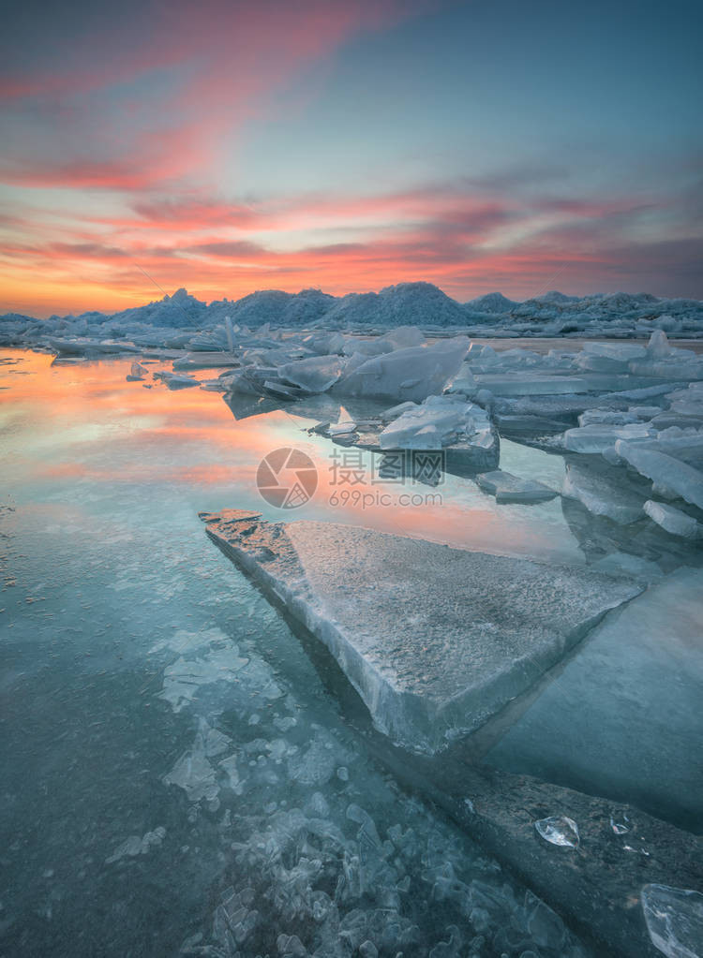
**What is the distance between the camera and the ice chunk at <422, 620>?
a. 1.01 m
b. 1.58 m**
b

